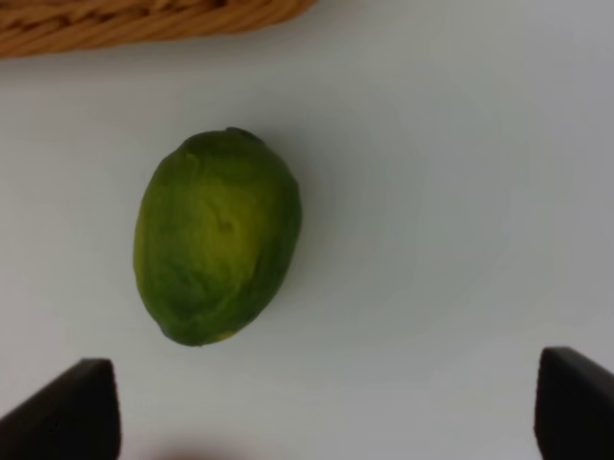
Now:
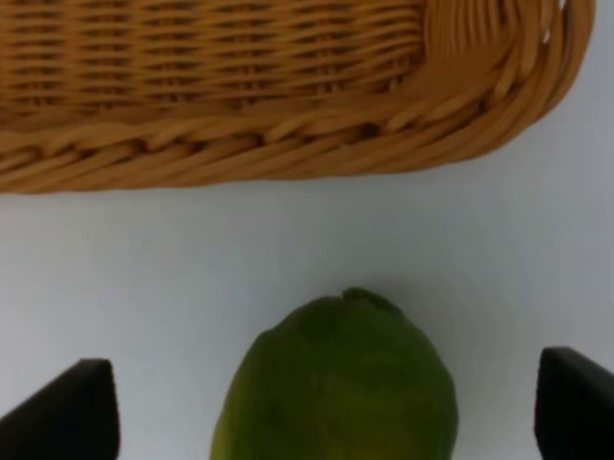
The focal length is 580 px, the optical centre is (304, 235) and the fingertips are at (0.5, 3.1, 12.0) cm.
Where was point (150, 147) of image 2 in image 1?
[71, 20]
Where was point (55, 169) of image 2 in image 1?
[7, 39]
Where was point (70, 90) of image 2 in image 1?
out of view
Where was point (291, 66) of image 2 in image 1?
out of view
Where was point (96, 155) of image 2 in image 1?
[35, 28]
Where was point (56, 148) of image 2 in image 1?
[7, 24]
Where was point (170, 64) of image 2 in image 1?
out of view
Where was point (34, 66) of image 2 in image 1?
out of view
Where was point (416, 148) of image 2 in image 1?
[250, 12]
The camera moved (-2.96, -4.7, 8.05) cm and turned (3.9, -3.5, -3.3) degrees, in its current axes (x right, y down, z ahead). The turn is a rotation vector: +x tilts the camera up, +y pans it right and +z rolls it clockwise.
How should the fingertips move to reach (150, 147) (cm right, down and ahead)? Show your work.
Same point in image 1: (71, 20)
Lens distortion: small
With the camera's turn undone = (71, 20) rotated by (-3.9, 3.5, 3.3) degrees = (127, 57)
Parallax in y = 57 - 147 = -90 px
Pixels from centre = 57 - 235 = -178 px
Depth = (focal length * move down - pixels from centre * move ahead) / parallax = (580 * (-4.7) - (-178) * 8.05) / (-90) = (-2726 - (-1432.9)) / (-90) = -1293.1 / (-90) = 14.4 cm
Right of the camera = (x - centre x) * depth / focal length = (150 - 304) * 14.4 / 580 = -3.8 cm
Down from the camera = (y - centre y) * depth / focal length = (147 - 235) * 14.4 / 580 = -2.2 cm
From the fingertips = (right, down, depth) - fingertips = (-3.8, -2.2, 14.4) - (0.5, 3.1, 12.0) = (-4.3, -5.3, 2.4) cm
Between the fingers? no
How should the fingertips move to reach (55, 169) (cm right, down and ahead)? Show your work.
Same point in image 1: (7, 39)
Lens distortion: small
With the camera's turn undone = (7, 39) rotated by (-3.9, 3.5, 3.3) degrees = (66, 72)
Parallax in y = 72 - 169 = -97 px
Pixels from centre = 72 - 235 = -163 px
Depth = (focal length * move down - pixels from centre * move ahead) / parallax = (580 * (-4.7) - (-163) * 8.05) / (-97) = (-2726 - (-1312.15)) / (-97) = -1413.85 / (-97) = 14.6 cm
Right of the camera = (x - centre x) * depth / focal length = (55 - 304) * 14.6 / 580 = -6.3 cm
Down from the camera = (y - centre y) * depth / focal length = (169 - 235) * 14.6 / 580 = -1.7 cm
From the fingertips = (right, down, depth) - fingertips = (-6.3, -1.7, 14.6) - (0.5, 3.1, 12.0) = (-6.8, -4.8, 2.6) cm
Between the fingers? no
